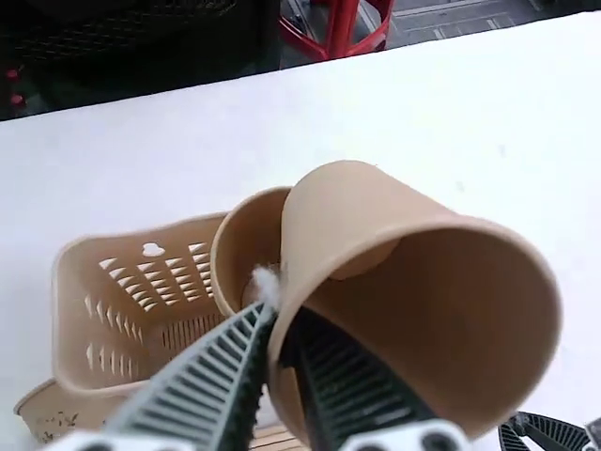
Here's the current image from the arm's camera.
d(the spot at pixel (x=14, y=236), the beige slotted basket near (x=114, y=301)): 165 millimeters.
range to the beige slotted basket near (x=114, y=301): 261 millimeters.
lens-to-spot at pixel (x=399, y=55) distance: 461 millimeters.
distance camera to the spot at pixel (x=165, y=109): 411 millimeters.
